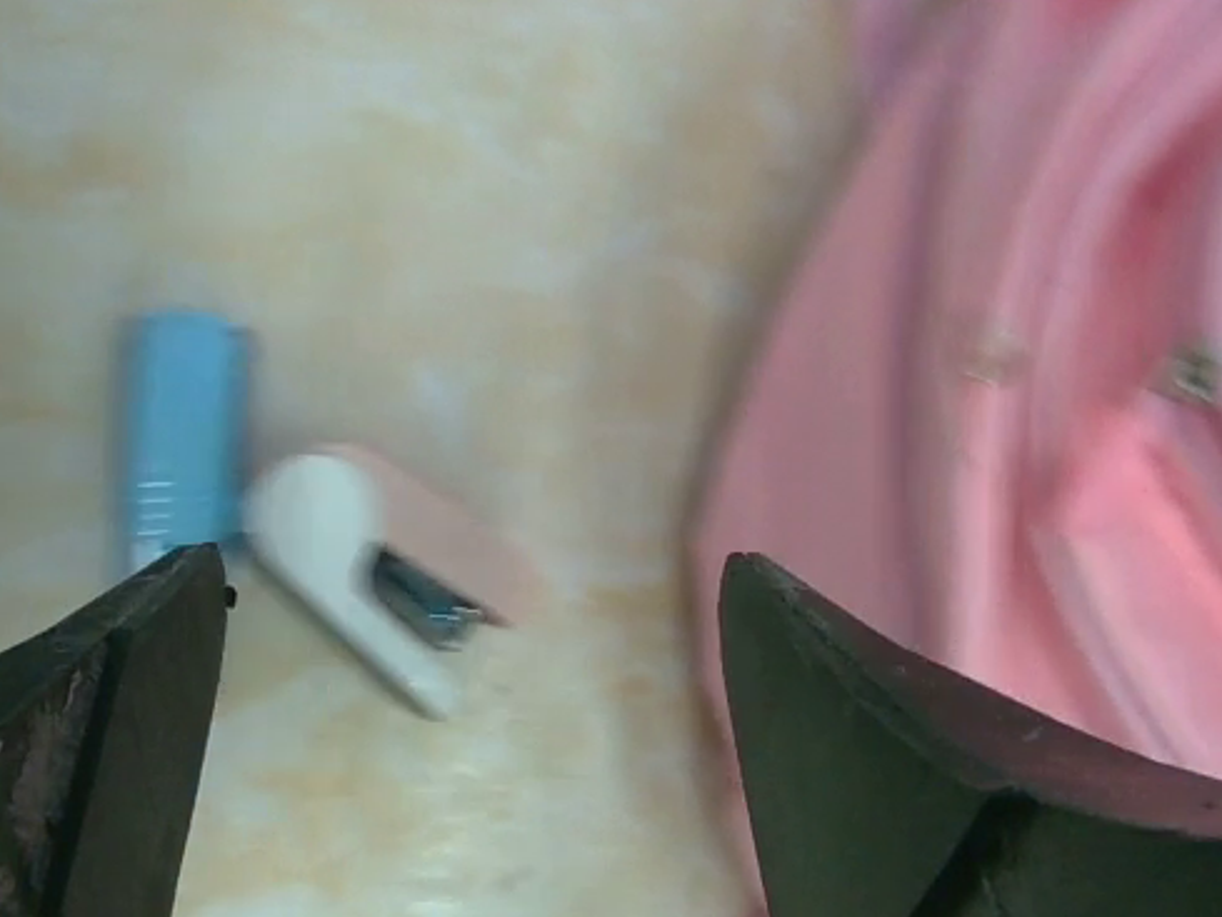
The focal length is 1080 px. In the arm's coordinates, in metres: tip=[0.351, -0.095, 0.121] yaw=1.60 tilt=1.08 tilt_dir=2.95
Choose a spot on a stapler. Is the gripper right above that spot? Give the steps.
Stapler: at (388, 580)
Spot straight below the gripper: (317, 594)
Gap right in the picture ~ 0.017 m
Gap up in the picture ~ 0.003 m
Picture right, in the arm's axes = (cos(yaw), sin(yaw)) = (cos(1.60), sin(1.60)) = (-0.029, 1.000)
Picture up, in the arm's axes = (-sin(yaw), cos(yaw)) = (-1.000, -0.029)
Move = gap right * picture right + gap up * picture up = 0.017 * (-0.029, 1.000) + 0.003 * (-1.000, -0.029) = (-0.003, 0.017) m
Target = tip + move = (0.351, -0.095) + (-0.003, 0.017) = (0.348, -0.078) m
Distance to move = sqrt((-0.003)**2 + 0.017**2) = 0.017 m
Lined up (within 0.02 m)? 0.017 < 0.02, so yes
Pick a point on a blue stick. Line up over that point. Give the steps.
Blue stick: at (183, 431)
Spot straight below the gripper: (317, 594)
Gap right in the picture ~ -0.026 m
Gap up in the picture ~ 0.033 m
Picture right, in the arm's axes = (cos(yaw), sin(yaw)) = (cos(1.60), sin(1.60)) = (-0.029, 1.000)
Picture up, in the arm's axes = (-sin(yaw), cos(yaw)) = (-1.000, -0.029)
Move = gap right * picture right + gap up * picture up = -0.026 * (-0.029, 1.000) + 0.033 * (-1.000, -0.029) = (-0.032, -0.027) m
Target = tip + move = (0.351, -0.095) + (-0.032, -0.027) = (0.319, -0.122) m
Distance to move = sqrt((-0.032)**2 + (-0.027)**2) = 0.042 m
Lined up before moving (within 0.02 m)? 0.042 >= 0.02, so no
